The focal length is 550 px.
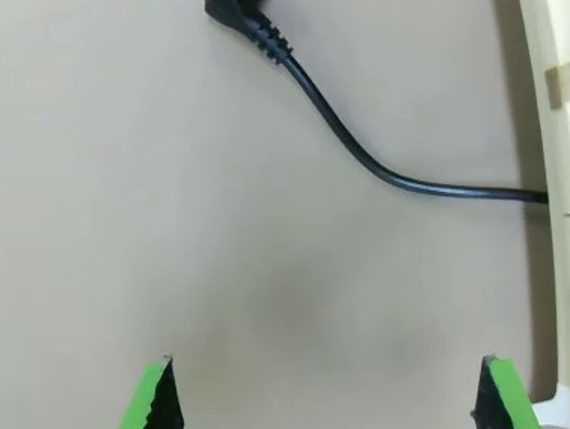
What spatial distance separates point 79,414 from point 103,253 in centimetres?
9.5

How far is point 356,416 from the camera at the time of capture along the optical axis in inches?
11.48

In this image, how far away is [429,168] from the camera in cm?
29.4

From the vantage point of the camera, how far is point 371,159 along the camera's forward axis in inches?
11.41

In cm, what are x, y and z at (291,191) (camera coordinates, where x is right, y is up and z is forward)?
(0.4, 1.2, 29.2)

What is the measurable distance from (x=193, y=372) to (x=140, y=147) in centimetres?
12.6

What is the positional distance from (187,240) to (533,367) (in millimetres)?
215

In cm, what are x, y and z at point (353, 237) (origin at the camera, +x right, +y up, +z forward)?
(3.7, -1.3, 29.3)

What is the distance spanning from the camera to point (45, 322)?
0.285m

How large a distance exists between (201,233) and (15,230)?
109mm

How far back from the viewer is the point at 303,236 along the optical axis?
0.292m

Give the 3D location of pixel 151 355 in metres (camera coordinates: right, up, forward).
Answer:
(-0.074, -0.077, 0.288)

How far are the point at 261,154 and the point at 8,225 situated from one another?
0.150 metres

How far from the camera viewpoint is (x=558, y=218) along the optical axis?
24.6 centimetres

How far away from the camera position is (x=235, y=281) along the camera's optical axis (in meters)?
0.290

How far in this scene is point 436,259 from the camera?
0.964 ft

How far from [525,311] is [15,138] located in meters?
0.312

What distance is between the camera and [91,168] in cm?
28.8
